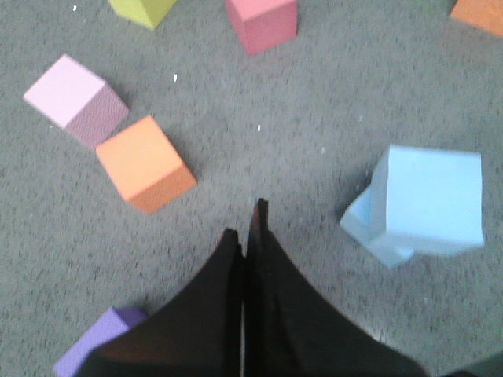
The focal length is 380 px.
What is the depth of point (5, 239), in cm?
39.5
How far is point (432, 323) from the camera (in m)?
0.330
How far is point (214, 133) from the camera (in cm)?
41.4
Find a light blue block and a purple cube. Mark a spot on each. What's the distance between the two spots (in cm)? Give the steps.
Light blue block: pixel (427, 190), depth ≈ 25.3 cm
Purple cube: pixel (75, 98), depth ≈ 37.4 cm
Difference in the image plane ≈ 29.6 cm
Depth difference = 37.4 - 25.3 = 12.1 cm
Straight-line distance = sqrt(difference in the image plane^2 + depth difference^2) = sqrt(29.6^2 + 12.1^2) = 32.0 cm
